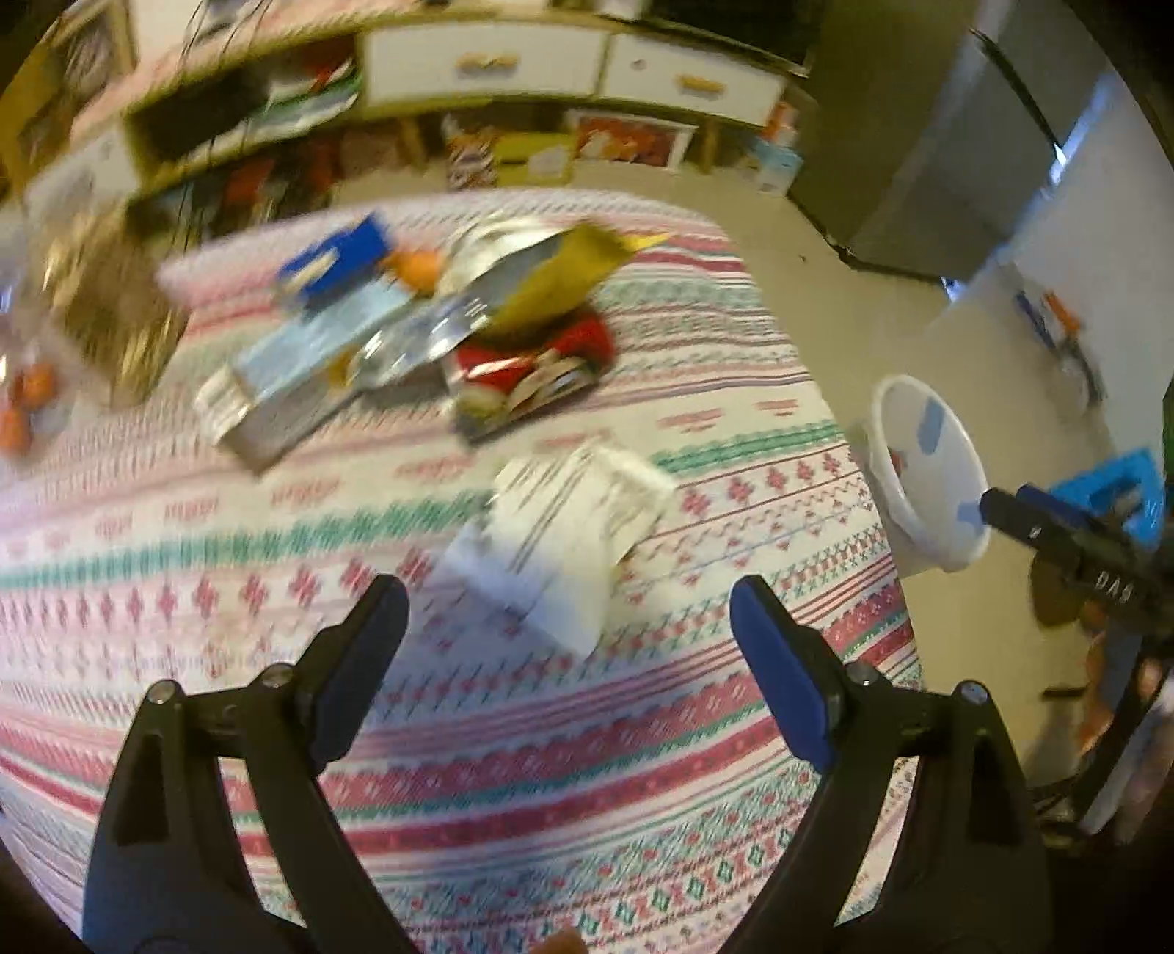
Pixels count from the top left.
position of the red cartoon pack wrt camera, x forward, y left, z up, units centimetres?
[18.8, 1.6, 4.0]
I need the 3D location of the white crumpled wrapper in the camera's coordinate frame (x forward, y left, z up). What is it in centimetres?
[18.9, 0.1, -2.9]
